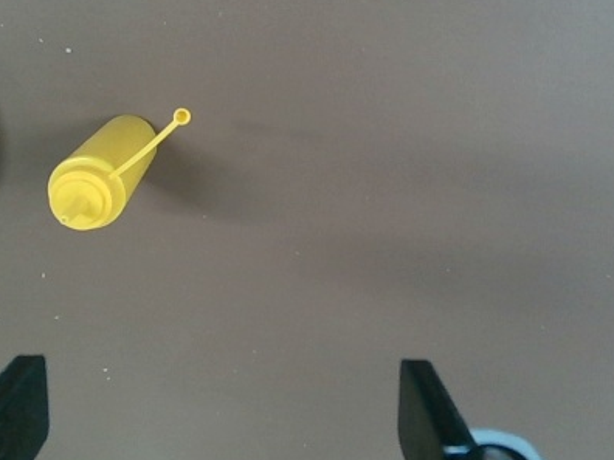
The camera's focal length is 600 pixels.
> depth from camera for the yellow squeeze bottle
about 35.6 cm
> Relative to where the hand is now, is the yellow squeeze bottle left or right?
left
